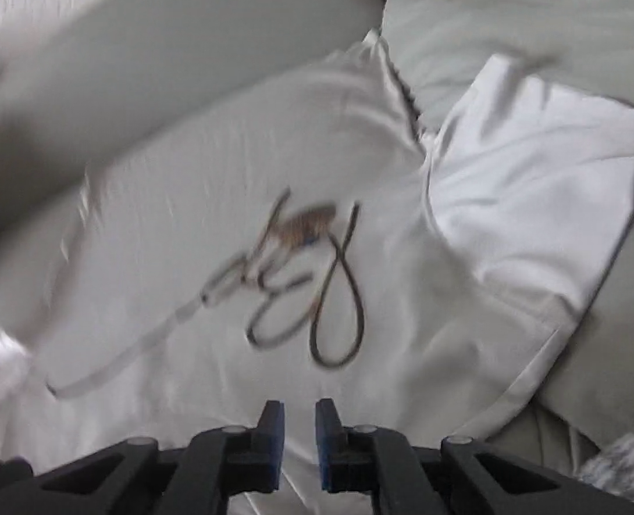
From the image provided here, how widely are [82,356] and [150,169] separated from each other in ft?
0.878

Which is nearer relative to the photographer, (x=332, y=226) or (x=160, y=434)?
(x=160, y=434)

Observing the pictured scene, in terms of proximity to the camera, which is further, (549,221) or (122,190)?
(122,190)

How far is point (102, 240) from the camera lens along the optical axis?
0.422 meters

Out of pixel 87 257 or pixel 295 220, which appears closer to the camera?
pixel 295 220

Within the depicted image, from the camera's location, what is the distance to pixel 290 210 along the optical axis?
1.048 feet

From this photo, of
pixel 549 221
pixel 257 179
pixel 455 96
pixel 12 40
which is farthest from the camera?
pixel 12 40

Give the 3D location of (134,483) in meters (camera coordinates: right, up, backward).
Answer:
(-0.034, -0.041, -0.066)

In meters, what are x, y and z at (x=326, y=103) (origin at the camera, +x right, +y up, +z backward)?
(0.010, 0.157, -0.420)

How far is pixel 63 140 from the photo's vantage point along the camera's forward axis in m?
0.592

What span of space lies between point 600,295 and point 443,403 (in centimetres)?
8.5

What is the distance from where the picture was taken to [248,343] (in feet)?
0.771

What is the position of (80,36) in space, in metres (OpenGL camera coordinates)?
(-0.351, 0.350, -0.524)

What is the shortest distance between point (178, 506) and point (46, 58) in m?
0.732

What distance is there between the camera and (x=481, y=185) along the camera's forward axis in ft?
0.755

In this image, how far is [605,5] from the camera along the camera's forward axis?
23.2cm

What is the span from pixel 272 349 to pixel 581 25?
12.21 inches

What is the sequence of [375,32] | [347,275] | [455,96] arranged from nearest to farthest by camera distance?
[347,275], [455,96], [375,32]

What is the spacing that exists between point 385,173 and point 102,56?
0.490 metres

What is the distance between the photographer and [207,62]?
528 mm

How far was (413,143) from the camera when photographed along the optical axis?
335 millimetres

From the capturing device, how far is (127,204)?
0.453 meters

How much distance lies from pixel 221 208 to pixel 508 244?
0.243 meters
